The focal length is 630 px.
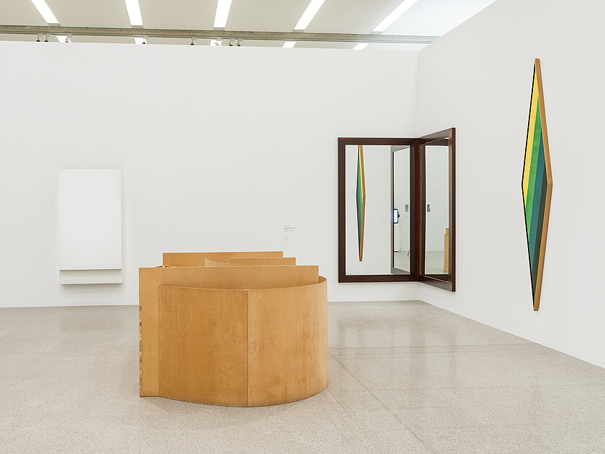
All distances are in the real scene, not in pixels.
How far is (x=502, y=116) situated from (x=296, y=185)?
3.06 m

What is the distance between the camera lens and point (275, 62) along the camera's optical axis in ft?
27.8

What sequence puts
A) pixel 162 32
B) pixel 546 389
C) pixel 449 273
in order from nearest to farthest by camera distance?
pixel 546 389, pixel 449 273, pixel 162 32

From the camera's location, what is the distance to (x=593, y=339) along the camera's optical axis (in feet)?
16.3

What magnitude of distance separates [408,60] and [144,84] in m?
3.63

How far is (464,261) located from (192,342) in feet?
14.1

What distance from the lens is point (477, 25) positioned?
6.95m

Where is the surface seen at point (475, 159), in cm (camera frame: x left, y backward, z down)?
(-193, -701, -76)

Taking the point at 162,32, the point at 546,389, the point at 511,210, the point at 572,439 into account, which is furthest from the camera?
the point at 162,32

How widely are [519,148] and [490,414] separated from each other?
324cm

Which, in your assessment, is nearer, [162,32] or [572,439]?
[572,439]

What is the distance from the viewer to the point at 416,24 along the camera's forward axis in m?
10.6

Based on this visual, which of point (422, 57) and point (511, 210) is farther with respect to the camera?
point (422, 57)

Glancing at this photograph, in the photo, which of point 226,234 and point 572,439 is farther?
point 226,234

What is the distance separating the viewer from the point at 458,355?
5218 millimetres

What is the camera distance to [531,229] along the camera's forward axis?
5755 mm

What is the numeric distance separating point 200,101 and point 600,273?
215 inches

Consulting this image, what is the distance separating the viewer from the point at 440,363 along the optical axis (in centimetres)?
491

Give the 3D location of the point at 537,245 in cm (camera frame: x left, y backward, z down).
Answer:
(-212, -567, 17)

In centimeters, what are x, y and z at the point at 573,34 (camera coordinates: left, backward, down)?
(-228, -526, -161)

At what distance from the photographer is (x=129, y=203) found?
8234 mm

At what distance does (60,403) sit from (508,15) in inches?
212

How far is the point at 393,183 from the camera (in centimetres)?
856
